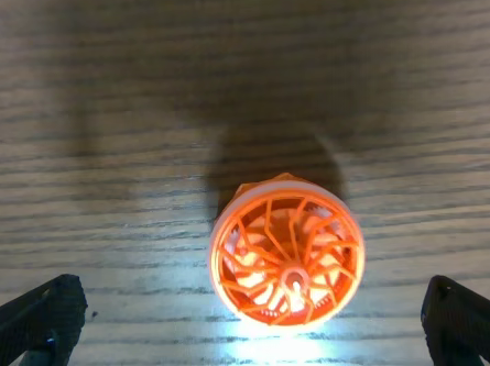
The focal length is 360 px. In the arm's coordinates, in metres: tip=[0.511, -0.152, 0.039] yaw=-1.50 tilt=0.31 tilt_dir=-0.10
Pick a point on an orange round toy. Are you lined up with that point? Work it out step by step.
Orange round toy: pixel (286, 245)
Where the gripper would land: (241, 265)
Offset right in the image ≈ 0.015 m
Offset up in the image ≈ 0.007 m
Image right, in the arm's axes = (cos(yaw), sin(yaw)) = (cos(-1.50), sin(-1.50)) = (0.071, -0.997)
Image up, in the arm's axes = (-sin(yaw), cos(yaw)) = (0.997, 0.071)
Move = offset right × image right + offset up × image up = 0.015 × (0.071, -0.997) + 0.007 × (0.997, 0.071) = (0.008, -0.014) m
Goal = tip + move = (0.511, -0.152) + (0.008, -0.014) = (0.519, -0.166) m
Length of the move = √(0.008² + (-0.014)²) = 0.016 m
Lined up (within 0.02 m)? 0.016 < 0.02, so yes
